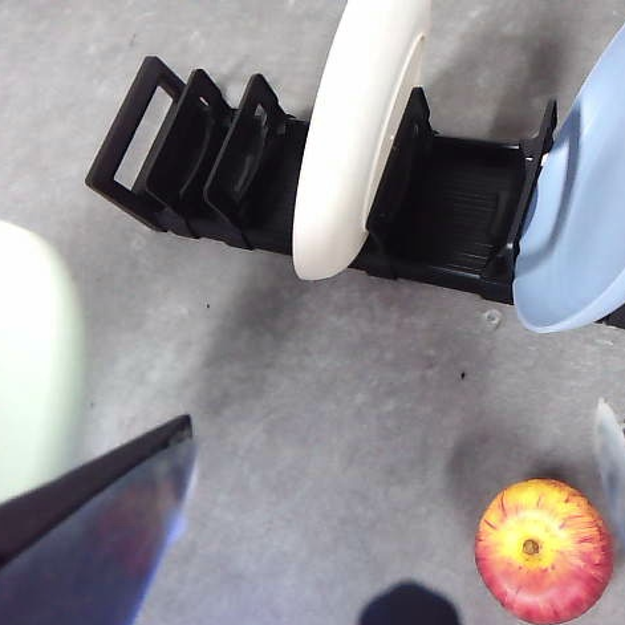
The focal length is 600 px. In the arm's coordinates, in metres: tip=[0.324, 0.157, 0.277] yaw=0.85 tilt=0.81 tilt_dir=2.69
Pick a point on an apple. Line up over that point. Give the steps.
Apple: pixel (544, 556)
Where the gripper would land: (499, 514)
Offset right in the image ~ 0.021 m
Offset up in the image ~ -0.020 m
Image right, in the arm's axes = (cos(yaw), sin(yaw)) = (cos(0.85), sin(0.85)) = (0.660, 0.751)
Image up, in the arm's axes = (-sin(yaw), cos(yaw)) = (-0.751, 0.660)
Move = offset right * image right + offset up * image up = 0.021 * (0.660, 0.751) + (-0.020) * (-0.751, 0.660) = (0.029, 0.003) m
Target = tip + move = (0.324, 0.157) + (0.029, 0.003) = (0.353, 0.160) m
Length of the move = sqrt(0.029**2 + 0.003**2) = 0.029 m
Lined up before the move (within 0.02 m)? 0.029 >= 0.02, so no
